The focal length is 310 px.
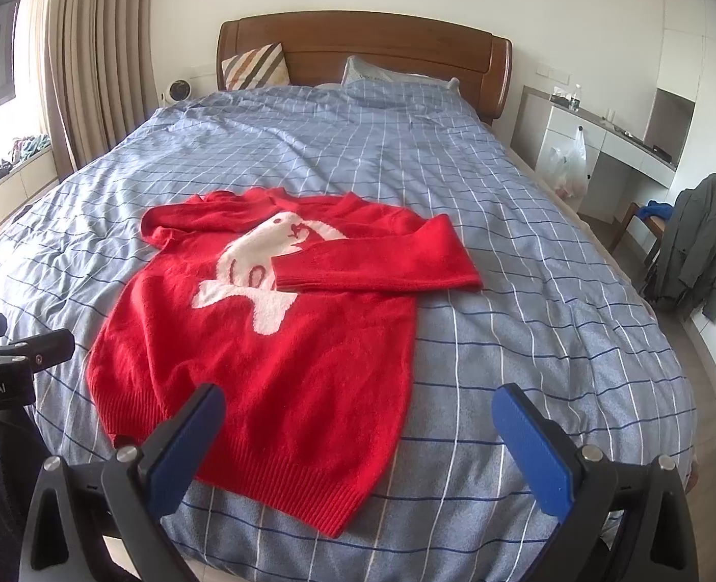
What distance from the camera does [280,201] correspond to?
0.465 meters

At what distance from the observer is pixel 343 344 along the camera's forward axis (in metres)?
0.284

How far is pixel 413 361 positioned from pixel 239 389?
0.519ft

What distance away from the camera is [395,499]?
210 millimetres

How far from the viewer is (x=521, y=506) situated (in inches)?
7.74

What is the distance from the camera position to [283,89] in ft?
4.164

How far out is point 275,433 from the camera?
0.739 feet

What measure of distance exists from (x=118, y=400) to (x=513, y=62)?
7.626 feet

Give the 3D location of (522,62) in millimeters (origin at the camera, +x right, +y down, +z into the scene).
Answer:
(1054, -1472, 1413)

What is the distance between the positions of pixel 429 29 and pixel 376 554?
2.120 metres

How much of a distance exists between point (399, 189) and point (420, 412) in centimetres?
43.3

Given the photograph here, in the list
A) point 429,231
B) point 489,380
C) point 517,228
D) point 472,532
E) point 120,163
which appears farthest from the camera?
point 120,163

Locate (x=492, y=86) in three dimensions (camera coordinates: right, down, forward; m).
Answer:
(0.809, -1.232, 1.472)

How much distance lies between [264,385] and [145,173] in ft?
2.179

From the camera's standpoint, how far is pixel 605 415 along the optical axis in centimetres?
24.1

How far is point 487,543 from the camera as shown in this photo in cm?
18.7

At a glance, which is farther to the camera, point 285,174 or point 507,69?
point 507,69

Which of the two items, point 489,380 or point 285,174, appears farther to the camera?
point 285,174

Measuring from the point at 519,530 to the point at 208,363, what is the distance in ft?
1.039

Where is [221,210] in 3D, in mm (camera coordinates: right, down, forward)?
(-215, -128, 453)

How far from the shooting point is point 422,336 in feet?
1.019

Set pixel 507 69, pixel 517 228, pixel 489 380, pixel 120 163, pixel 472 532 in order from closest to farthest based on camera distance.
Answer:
pixel 472 532, pixel 489 380, pixel 517 228, pixel 120 163, pixel 507 69
